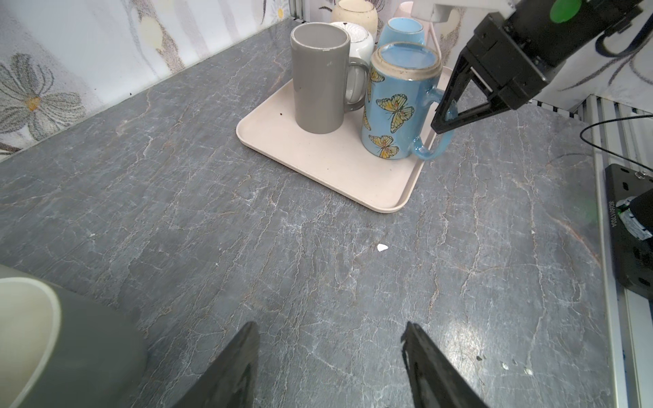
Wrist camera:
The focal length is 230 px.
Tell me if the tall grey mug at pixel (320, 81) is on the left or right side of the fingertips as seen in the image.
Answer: left
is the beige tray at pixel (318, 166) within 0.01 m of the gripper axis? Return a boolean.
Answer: false
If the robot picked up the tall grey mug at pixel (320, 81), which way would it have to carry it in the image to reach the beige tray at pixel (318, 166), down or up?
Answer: down
